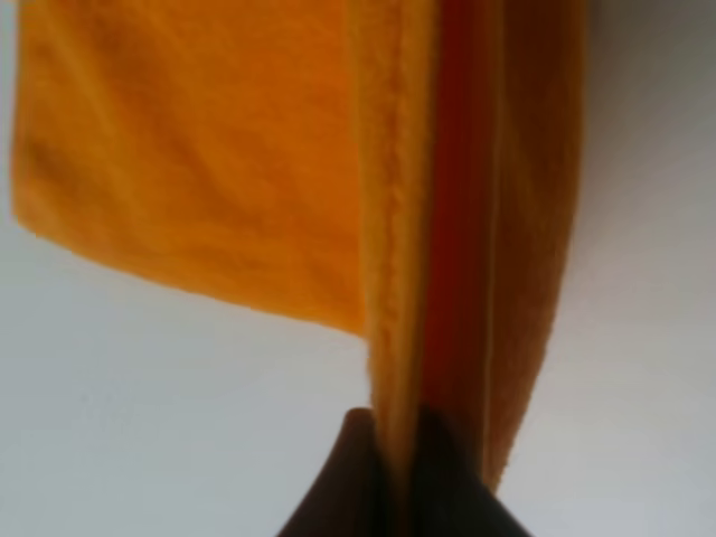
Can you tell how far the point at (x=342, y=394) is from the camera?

254 mm

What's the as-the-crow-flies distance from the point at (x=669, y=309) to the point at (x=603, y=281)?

19 mm

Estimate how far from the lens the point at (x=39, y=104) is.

290 mm

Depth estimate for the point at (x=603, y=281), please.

202 mm

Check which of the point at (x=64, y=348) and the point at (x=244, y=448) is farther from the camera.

The point at (x=64, y=348)

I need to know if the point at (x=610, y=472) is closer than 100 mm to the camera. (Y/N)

N

